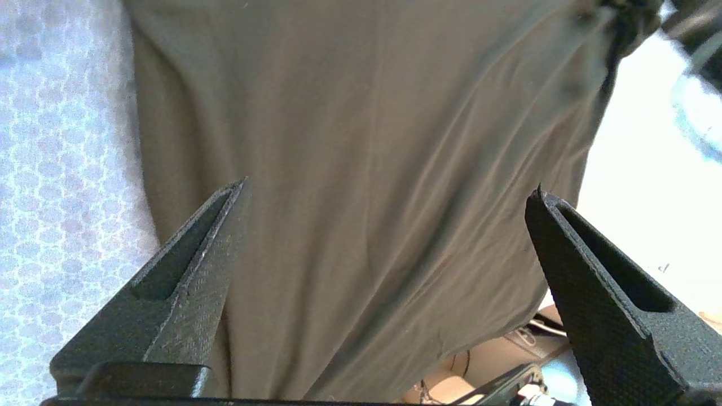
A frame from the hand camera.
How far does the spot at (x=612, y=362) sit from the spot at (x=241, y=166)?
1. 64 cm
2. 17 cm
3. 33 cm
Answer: 2.
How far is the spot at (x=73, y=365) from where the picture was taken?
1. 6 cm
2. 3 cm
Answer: 1.
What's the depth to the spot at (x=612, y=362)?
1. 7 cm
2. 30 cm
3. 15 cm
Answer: 1.
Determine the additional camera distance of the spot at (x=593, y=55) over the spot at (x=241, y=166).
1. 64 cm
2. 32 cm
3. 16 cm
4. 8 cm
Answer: 3.
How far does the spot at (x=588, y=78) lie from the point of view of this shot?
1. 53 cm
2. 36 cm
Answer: 2.
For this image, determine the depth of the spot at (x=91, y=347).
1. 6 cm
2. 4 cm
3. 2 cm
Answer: 1.
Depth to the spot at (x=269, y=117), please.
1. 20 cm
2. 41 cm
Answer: 1.
